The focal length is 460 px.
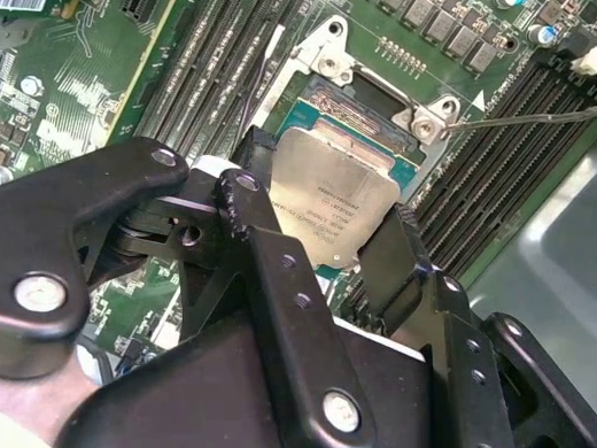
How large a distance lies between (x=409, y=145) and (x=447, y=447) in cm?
13.8

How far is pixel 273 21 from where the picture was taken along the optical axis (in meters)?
0.173

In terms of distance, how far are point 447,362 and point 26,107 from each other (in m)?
0.188

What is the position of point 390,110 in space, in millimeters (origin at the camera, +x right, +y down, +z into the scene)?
(38, -46, 185)

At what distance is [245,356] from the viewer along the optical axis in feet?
0.237

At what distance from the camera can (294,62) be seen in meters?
0.179

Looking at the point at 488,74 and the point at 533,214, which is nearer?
the point at 488,74

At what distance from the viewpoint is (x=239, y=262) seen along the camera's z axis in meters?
0.090

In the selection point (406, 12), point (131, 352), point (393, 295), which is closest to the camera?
point (393, 295)

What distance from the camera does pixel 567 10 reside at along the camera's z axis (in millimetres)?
172

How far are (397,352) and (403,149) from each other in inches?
4.55

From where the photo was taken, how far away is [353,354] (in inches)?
3.37

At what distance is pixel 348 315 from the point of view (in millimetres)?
220

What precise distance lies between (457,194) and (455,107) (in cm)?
3.8

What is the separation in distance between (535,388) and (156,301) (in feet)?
0.566

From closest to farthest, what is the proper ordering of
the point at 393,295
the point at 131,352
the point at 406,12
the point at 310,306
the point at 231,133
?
the point at 310,306, the point at 393,295, the point at 406,12, the point at 231,133, the point at 131,352

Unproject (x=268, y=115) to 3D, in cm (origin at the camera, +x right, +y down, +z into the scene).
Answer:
(-1.2, -4.5, 18.6)

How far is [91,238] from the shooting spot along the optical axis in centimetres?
8.3

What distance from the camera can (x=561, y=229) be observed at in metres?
0.193

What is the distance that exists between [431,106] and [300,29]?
6.1 cm

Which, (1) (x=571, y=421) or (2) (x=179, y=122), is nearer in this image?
(1) (x=571, y=421)

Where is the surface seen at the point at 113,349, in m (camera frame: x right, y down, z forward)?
(-0.096, 0.065, 0.234)
